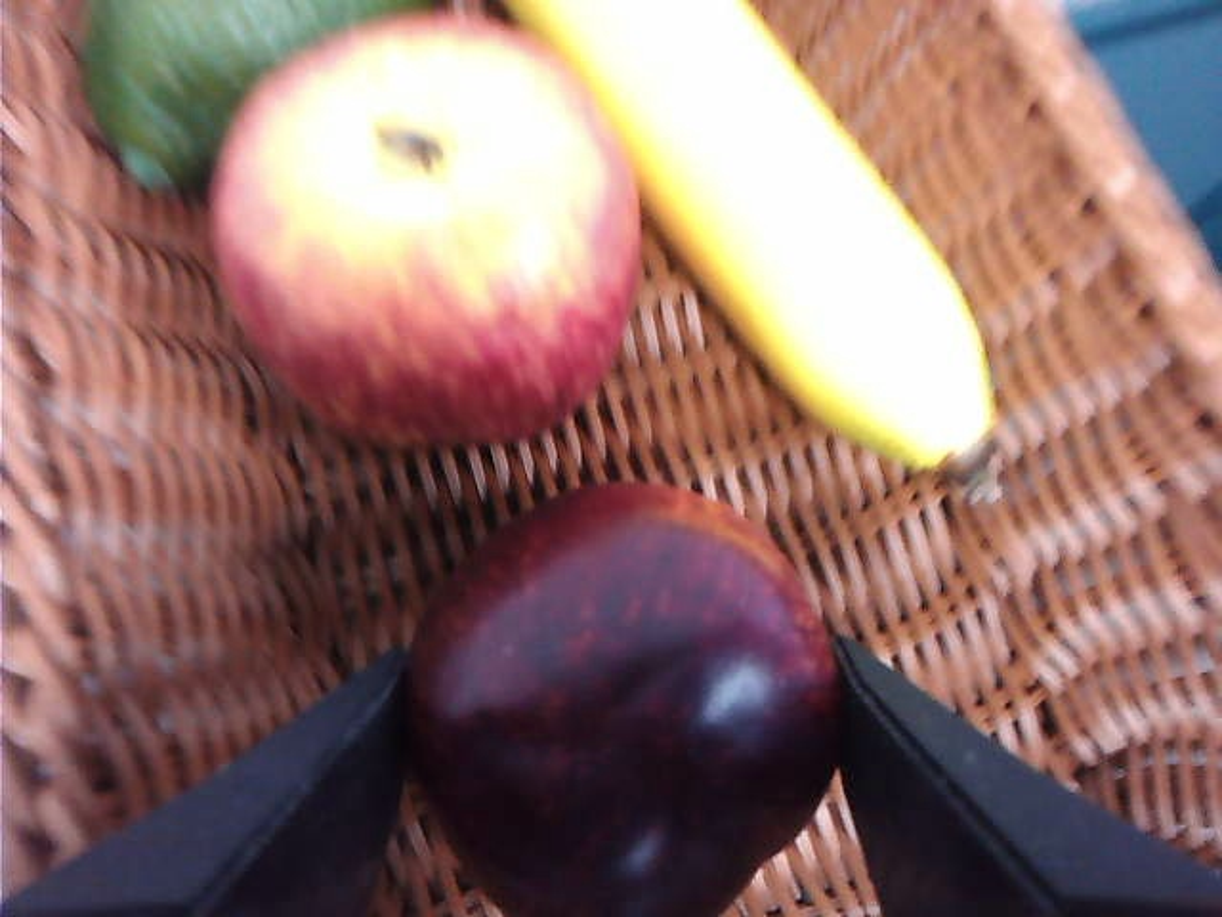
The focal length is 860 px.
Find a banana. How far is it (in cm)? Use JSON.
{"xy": [760, 190], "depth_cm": 16.1}
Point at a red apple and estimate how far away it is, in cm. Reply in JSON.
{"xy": [426, 211], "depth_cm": 12.5}
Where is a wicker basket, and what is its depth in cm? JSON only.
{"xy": [214, 554], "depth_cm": 15.1}
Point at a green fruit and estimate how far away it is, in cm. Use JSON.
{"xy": [172, 65], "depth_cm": 15.6}
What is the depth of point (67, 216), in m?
0.151
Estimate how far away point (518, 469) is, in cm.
18.1
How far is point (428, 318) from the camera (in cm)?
12.7
